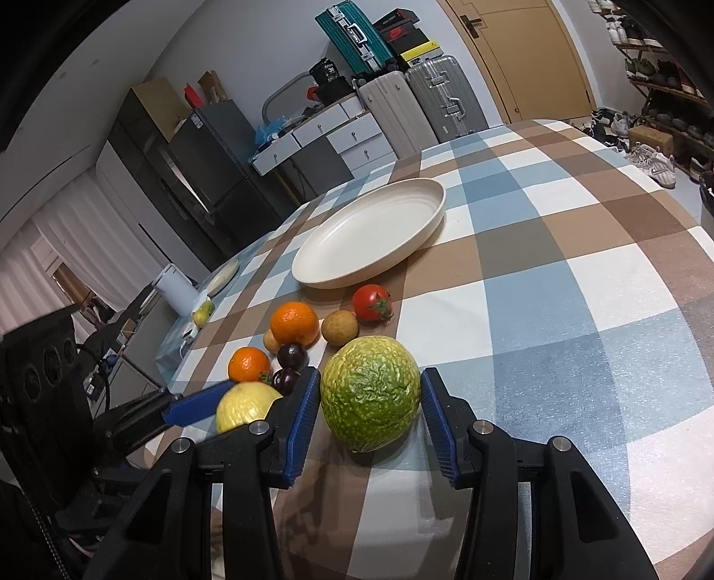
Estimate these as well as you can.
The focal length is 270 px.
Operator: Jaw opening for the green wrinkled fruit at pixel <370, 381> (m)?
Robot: Roughly 0.041 m.
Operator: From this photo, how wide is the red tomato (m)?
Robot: Roughly 0.030 m.
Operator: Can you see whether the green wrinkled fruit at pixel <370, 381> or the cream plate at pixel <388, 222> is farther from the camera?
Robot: The cream plate.
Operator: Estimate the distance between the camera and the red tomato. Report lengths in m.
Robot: Roughly 0.198 m.
